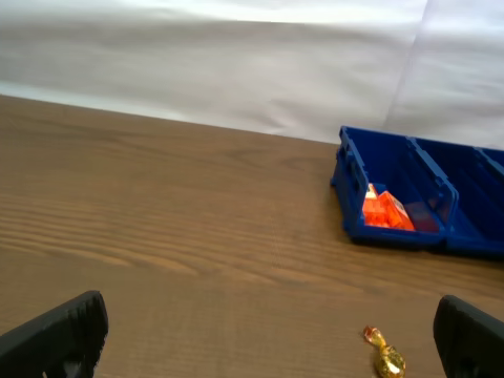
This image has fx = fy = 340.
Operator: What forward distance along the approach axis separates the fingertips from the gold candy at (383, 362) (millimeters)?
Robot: 108 millimeters.
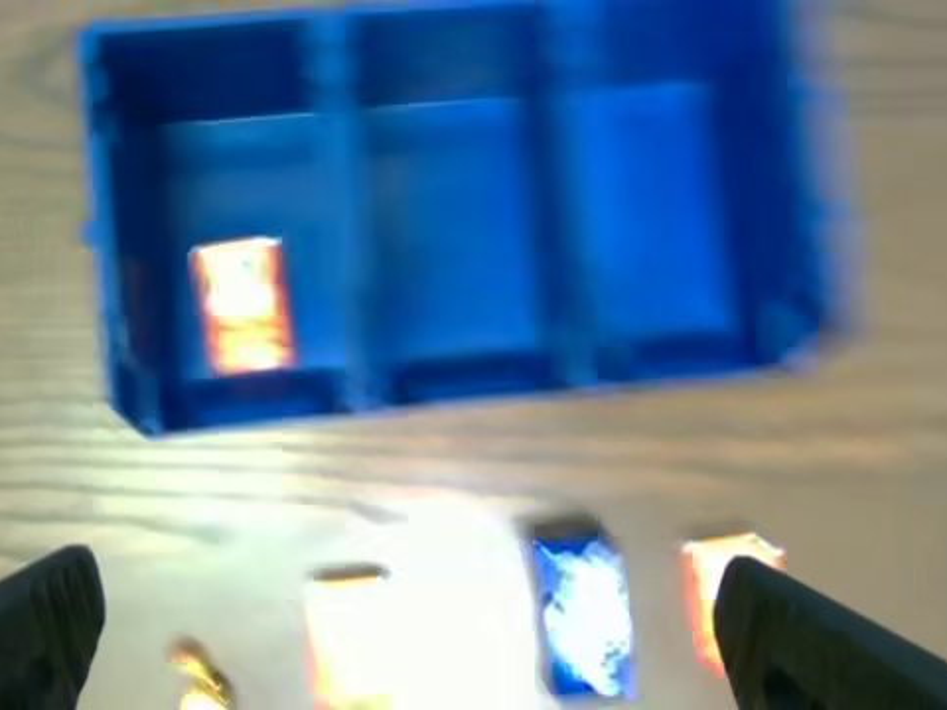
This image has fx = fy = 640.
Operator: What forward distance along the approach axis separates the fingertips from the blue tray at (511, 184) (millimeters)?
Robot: 276 millimeters.
